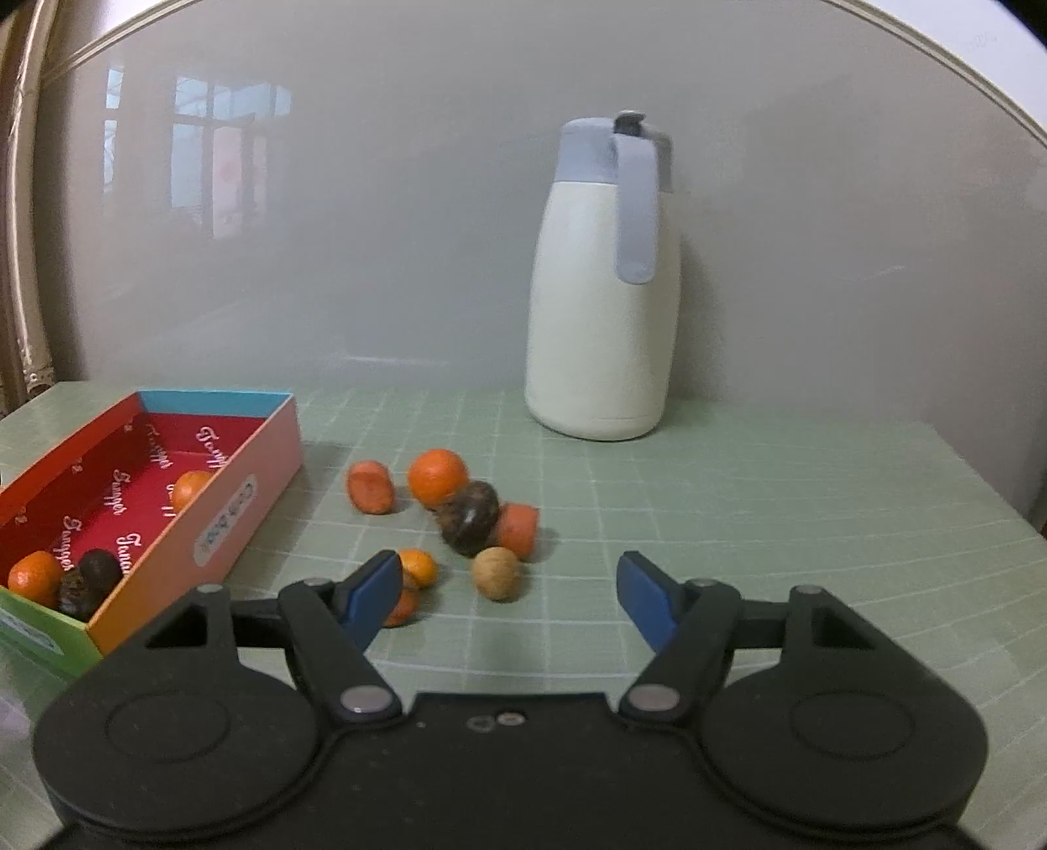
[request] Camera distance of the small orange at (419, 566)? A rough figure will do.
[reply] The camera is 9 inches from the small orange at (419, 566).
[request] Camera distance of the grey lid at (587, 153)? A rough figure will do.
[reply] The camera is 12 inches from the grey lid at (587, 153).
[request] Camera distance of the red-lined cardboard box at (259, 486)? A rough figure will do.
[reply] The camera is 11 inches from the red-lined cardboard box at (259, 486).
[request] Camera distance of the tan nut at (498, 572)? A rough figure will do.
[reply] The camera is 9 inches from the tan nut at (498, 572).
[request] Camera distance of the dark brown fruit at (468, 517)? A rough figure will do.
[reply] The camera is 10 inches from the dark brown fruit at (468, 517).
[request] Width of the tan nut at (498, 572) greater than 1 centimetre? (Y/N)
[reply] Y
